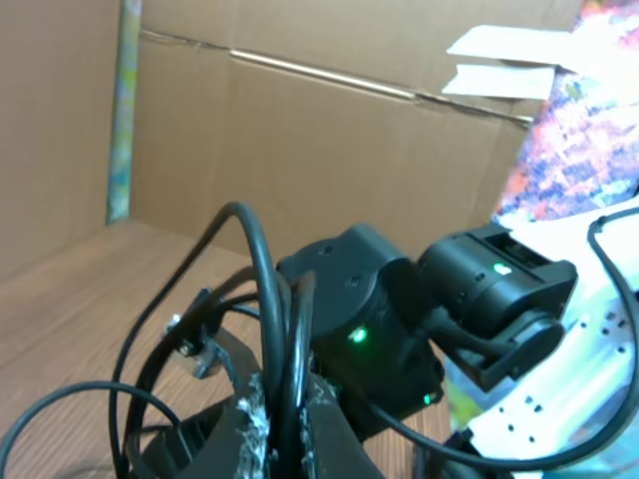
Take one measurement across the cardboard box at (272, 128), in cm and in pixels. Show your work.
True size ≈ 80.9 cm
Opposite edges: (136, 128), (523, 128)
Apparent size = 523 − 136 = 387 px
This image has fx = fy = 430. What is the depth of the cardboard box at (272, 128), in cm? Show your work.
Depth = focal length × true size / apparent size = 430 × 80.9 / 387 = 89.9 cm
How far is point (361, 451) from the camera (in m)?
0.061
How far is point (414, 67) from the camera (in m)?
0.801
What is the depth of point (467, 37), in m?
0.764
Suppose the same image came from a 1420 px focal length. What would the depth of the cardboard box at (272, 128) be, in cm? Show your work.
Depth = focal length × true size / apparent size = 1420 × 80.9 / 387 = 296.8 cm
